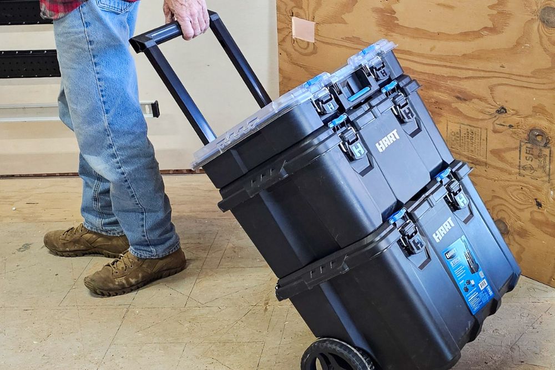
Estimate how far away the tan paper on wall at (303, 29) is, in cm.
206.1
